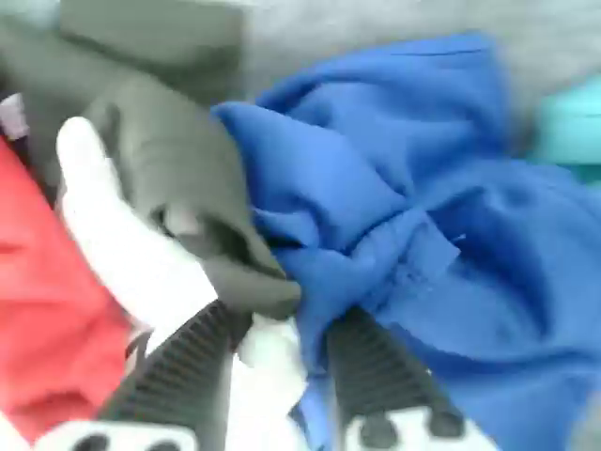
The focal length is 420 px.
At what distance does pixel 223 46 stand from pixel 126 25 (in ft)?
0.149

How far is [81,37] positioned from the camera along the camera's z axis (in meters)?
0.199

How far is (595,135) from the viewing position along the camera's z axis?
184mm

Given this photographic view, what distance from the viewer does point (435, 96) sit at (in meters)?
0.173

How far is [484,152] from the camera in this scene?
18.1 cm

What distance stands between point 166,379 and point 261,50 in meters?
0.154

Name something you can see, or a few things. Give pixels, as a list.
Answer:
- red shirt (43, 329)
- white shirt (117, 234)

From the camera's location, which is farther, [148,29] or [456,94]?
[148,29]

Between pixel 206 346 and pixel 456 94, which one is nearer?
pixel 206 346

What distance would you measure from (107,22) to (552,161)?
8.37 inches

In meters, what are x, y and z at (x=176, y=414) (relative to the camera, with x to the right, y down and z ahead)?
(-0.024, 0.037, 0.084)

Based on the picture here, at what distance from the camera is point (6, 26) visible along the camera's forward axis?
0.191m

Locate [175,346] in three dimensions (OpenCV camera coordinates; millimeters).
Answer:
(-29, 28, 100)

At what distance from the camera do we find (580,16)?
183mm

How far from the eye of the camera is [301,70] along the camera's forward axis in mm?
191

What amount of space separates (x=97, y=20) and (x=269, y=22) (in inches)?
3.12

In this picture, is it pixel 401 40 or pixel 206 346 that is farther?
pixel 401 40

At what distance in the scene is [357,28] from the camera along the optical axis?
19.1 cm
